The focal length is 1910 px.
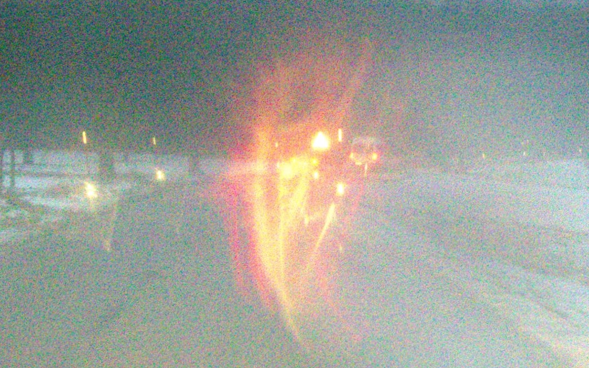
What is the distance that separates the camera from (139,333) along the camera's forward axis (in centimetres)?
1617

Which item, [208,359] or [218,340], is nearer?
[208,359]

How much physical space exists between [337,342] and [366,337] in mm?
491

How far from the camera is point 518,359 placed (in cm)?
1469

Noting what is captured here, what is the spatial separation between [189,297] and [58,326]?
2798 mm

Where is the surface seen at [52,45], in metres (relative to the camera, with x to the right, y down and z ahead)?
(-5.45, -3.09, 43.00)

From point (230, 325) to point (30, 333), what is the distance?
7.05 ft

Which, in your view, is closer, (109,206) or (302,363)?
(302,363)

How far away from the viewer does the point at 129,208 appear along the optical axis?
52483 millimetres

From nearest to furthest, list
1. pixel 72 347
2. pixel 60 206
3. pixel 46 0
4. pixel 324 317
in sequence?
pixel 72 347 → pixel 324 317 → pixel 46 0 → pixel 60 206

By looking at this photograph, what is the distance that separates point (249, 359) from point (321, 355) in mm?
668

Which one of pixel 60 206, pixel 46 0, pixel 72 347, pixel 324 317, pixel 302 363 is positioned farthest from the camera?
pixel 60 206

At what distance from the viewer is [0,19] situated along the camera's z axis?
41787 millimetres

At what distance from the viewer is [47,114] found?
170 ft

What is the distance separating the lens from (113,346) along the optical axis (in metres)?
15.4

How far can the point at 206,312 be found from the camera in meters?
17.9

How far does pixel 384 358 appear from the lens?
47.7 ft

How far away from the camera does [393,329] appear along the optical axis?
53.9 feet

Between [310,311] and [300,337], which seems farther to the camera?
[310,311]

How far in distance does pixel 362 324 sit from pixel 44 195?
115 feet

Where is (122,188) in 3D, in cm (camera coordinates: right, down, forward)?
(-471, 12, 5227)

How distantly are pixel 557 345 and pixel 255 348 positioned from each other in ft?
7.87

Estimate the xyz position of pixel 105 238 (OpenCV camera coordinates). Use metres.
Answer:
(-5.16, 1.49, 52.28)
